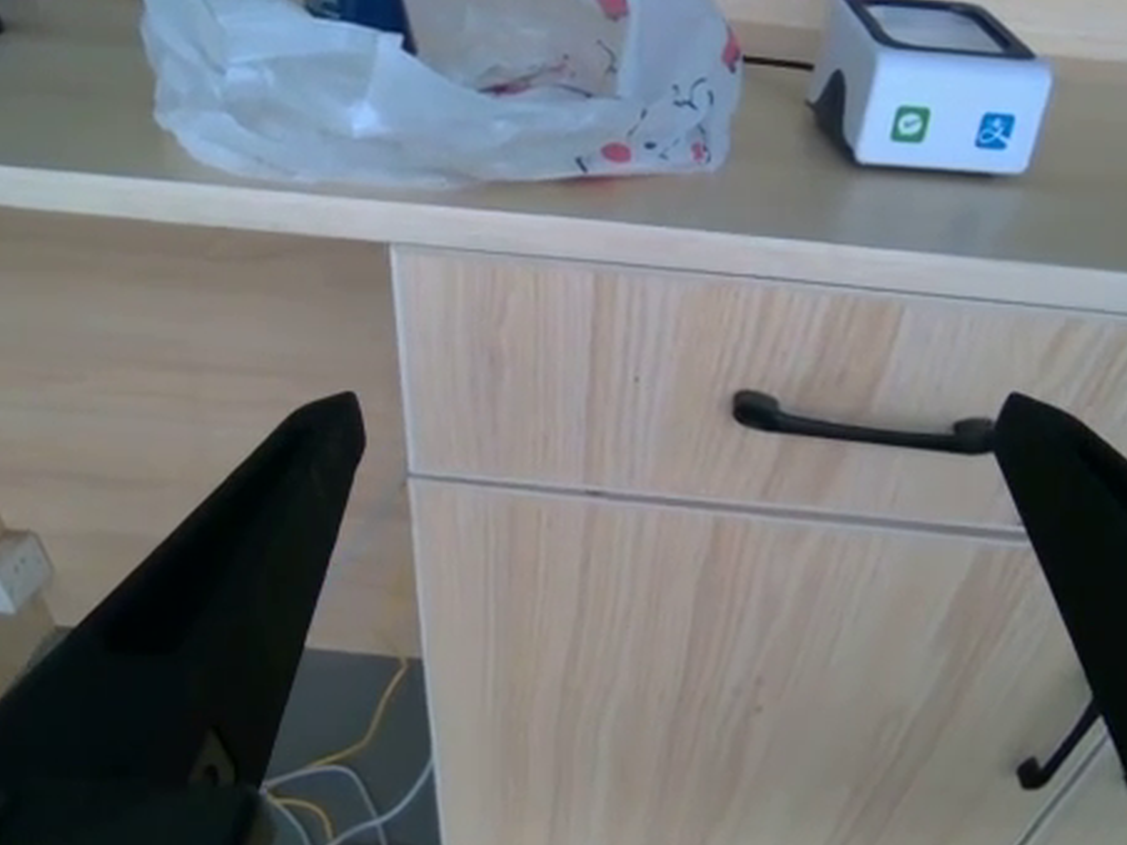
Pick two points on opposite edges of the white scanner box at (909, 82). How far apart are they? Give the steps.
Real size ~ 12.8 cm
Edge pixels: (813, 74), (1049, 96)
Apparent size = sqrt((1049 - 813)**2 + (96 - 74)**2) = 237 px
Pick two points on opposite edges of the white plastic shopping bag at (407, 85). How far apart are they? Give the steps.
Real size ~ 28.3 cm
Edge pixels: (158, 85), (739, 85)
Apparent size = 739 - 158 = 581 px
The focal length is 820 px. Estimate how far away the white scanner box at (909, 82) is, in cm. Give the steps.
Distance = focal length * real size / apparent size = 820 * 12.8 / 237 = 44.3 cm
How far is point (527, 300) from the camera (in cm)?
36.6
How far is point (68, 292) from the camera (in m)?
0.909
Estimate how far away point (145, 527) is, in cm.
113.6
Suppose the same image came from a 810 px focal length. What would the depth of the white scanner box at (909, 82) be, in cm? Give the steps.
Distance = focal length * real size / apparent size = 810 * 12.8 / 237 = 43.7 cm
